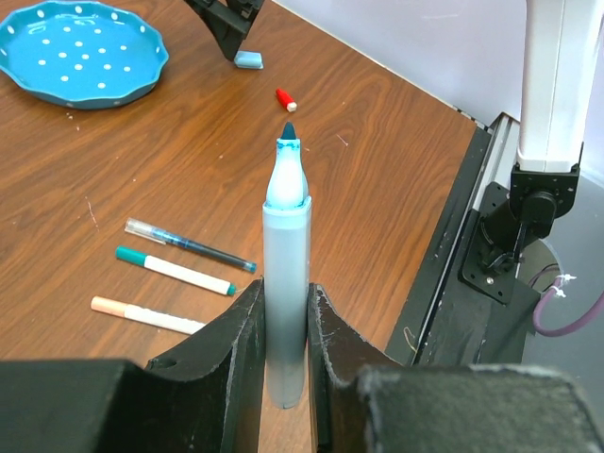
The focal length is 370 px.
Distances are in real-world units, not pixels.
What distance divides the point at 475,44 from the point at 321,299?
2.180ft

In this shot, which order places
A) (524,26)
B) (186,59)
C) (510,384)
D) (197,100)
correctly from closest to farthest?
(510,384) → (197,100) → (186,59) → (524,26)

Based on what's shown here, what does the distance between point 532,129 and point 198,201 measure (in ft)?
1.184

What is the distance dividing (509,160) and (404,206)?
9.96 inches

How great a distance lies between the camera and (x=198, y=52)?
0.543m

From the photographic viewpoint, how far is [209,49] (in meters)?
0.560

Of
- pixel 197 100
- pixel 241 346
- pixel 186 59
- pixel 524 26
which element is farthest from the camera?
pixel 524 26

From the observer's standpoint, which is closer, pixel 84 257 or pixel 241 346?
pixel 241 346

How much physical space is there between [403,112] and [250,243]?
36.7 cm

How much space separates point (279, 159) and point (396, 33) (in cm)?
67.8

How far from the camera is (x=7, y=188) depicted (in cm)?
36.8

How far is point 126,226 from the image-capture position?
14.82 inches

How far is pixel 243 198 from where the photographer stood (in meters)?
0.438

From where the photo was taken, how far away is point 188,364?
0.073 metres

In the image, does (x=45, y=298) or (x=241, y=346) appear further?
(x=45, y=298)

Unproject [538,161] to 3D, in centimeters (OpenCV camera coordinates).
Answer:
(24.1, -7.1, 38.2)

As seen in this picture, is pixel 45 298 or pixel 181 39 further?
pixel 181 39

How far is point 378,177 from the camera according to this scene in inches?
20.39

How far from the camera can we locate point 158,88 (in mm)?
491

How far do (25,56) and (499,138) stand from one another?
28.17 inches

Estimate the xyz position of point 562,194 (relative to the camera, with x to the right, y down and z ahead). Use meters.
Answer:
(0.272, -0.037, 0.390)

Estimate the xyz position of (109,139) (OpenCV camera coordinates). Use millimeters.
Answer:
(-235, -106, 430)

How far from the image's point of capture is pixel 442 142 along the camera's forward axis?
1.967 ft
